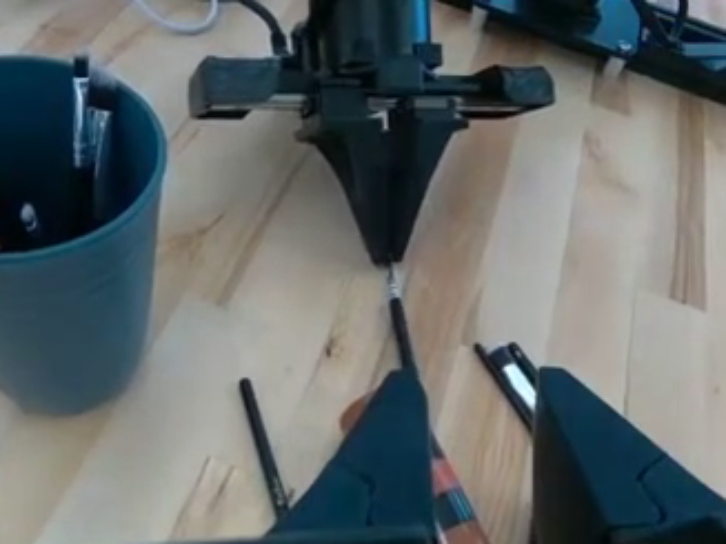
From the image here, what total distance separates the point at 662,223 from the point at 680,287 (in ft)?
0.17

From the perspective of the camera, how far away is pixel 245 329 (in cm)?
33.9

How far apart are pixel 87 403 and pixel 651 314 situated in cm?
28.7

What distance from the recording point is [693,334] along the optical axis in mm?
384

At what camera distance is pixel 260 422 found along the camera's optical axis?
30.8cm

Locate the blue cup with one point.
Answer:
(25,234)

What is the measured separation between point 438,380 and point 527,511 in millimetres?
266

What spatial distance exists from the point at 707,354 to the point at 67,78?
1.086 ft

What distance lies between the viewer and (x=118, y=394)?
308 mm

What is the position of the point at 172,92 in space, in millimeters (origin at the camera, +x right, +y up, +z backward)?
(-111, 105, -430)

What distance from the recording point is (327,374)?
33.2 cm

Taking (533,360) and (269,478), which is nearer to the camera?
(269,478)

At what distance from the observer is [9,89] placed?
0.795 feet

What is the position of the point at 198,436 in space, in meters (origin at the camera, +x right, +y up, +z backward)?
(-0.068, -0.069, -0.303)

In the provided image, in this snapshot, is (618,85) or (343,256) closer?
(343,256)

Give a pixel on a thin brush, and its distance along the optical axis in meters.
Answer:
(400,320), 0.353 meters

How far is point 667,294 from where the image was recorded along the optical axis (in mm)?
400

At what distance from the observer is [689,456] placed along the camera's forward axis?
13.23 inches

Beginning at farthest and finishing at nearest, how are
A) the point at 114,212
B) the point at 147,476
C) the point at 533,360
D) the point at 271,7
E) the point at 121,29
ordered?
the point at 271,7 → the point at 121,29 → the point at 533,360 → the point at 147,476 → the point at 114,212
